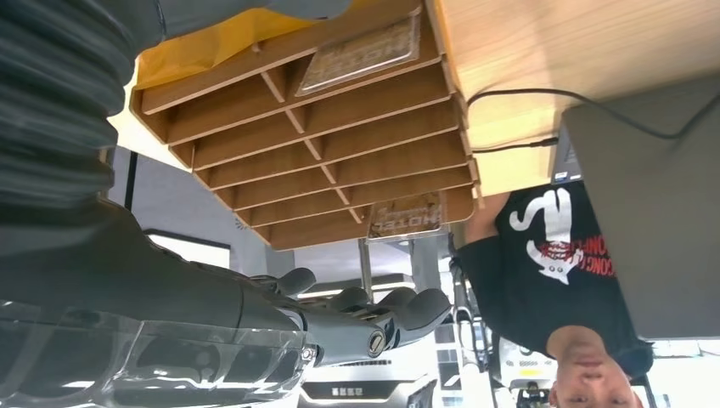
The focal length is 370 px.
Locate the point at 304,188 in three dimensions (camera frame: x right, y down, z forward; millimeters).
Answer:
(-44, -17, 295)

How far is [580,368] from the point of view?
79.1 centimetres

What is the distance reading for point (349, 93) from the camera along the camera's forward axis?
0.239 meters

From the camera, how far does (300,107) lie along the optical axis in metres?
0.244

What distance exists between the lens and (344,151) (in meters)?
0.259

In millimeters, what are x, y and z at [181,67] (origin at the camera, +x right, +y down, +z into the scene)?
(-117, -93, 239)

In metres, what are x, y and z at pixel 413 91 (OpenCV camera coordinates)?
(0.033, -0.071, 0.221)

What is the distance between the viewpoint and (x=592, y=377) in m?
0.765

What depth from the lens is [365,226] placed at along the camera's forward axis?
0.316 m

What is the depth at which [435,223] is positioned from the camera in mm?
256

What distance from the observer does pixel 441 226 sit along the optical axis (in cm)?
25.4

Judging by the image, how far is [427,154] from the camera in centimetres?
25.8
